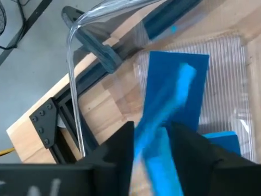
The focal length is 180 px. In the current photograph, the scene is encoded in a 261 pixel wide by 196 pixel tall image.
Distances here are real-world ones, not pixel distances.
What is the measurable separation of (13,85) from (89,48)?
1.814 metres

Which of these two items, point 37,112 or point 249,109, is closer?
point 249,109

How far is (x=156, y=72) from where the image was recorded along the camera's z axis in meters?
0.195

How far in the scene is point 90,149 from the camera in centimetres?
25.4

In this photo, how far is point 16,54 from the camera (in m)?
1.599

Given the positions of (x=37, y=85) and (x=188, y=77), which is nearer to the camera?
(x=188, y=77)

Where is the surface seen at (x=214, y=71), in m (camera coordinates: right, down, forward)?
(0.091, -0.029, 0.188)

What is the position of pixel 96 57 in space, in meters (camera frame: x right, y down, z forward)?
(-0.040, -0.048, 0.209)

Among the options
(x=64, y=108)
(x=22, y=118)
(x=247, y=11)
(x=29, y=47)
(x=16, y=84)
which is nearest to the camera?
(x=247, y=11)

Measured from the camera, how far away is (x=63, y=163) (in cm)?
27.4

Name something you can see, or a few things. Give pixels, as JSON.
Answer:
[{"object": "blue sponge", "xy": [160, 130]}]

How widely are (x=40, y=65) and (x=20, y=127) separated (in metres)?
1.314

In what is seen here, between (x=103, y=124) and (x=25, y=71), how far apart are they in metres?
1.604

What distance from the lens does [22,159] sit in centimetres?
34.8

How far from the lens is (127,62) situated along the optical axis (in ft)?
0.749

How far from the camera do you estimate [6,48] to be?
1574 millimetres

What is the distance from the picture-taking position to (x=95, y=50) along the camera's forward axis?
0.197m
